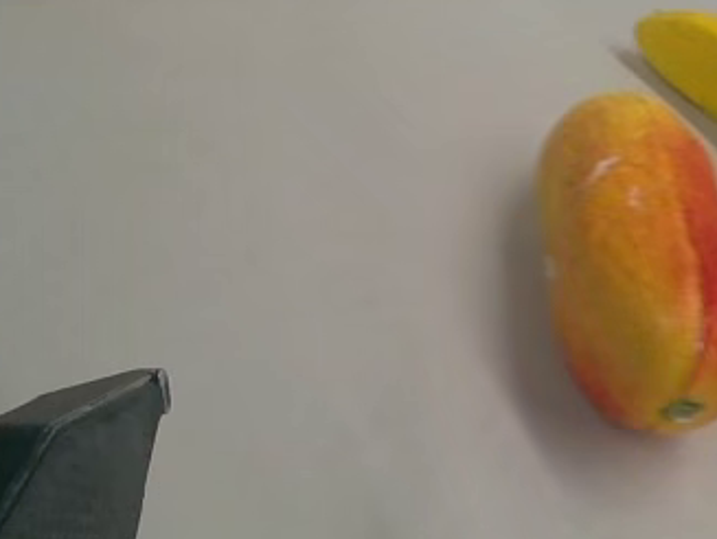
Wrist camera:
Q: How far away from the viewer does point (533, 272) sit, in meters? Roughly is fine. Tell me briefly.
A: Around 0.23 m.
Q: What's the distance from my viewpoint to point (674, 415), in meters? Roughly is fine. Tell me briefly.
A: 0.18 m or so.
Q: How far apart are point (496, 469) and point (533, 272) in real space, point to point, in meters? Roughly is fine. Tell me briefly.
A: I get 0.07 m.
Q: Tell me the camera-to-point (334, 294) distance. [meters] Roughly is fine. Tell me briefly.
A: 0.22 m.
